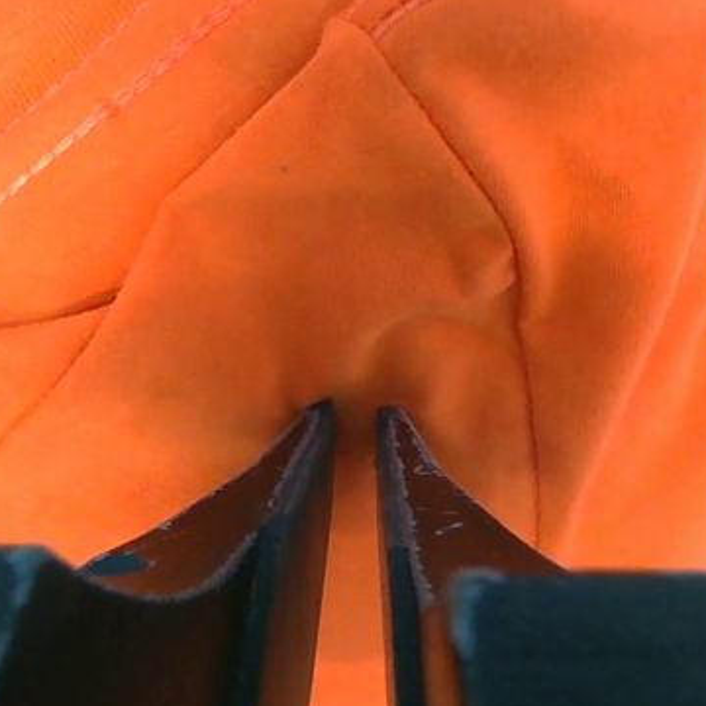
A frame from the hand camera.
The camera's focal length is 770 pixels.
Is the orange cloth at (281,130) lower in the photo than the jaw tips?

No.

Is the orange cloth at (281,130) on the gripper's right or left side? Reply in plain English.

From what I can see, left.

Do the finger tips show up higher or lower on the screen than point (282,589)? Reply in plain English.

In the shot, the finger tips appear higher than point (282,589).

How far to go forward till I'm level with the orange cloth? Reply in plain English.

2.3 cm in the pointing direction.

